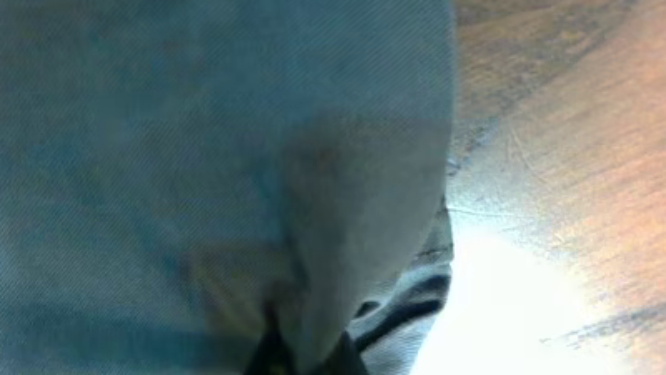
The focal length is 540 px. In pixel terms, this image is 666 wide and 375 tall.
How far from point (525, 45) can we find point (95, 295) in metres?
0.08

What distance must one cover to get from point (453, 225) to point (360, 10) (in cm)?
3.9

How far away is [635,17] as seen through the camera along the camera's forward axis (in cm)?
8.2

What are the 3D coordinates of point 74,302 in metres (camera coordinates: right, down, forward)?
(-0.044, 0.020, 0.090)

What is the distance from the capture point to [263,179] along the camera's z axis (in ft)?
0.28

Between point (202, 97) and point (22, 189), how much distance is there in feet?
0.11

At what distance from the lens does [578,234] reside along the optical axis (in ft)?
0.32

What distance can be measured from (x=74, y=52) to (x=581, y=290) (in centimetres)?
9.5

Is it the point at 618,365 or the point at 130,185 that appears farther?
the point at 618,365

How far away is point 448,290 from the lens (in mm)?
98

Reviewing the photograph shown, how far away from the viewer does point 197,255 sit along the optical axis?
8.9 cm

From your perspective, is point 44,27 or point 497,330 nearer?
point 44,27

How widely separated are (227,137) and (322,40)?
0.02m

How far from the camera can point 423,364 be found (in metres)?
0.10

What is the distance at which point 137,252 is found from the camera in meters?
0.09

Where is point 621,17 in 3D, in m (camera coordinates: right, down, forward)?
(0.043, -0.025, 0.082)

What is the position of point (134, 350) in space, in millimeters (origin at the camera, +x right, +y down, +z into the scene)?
(-35, 29, 95)

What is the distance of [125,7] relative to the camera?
0.07 metres

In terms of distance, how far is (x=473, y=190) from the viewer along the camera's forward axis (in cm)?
9.1

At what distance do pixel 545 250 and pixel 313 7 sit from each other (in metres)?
0.06
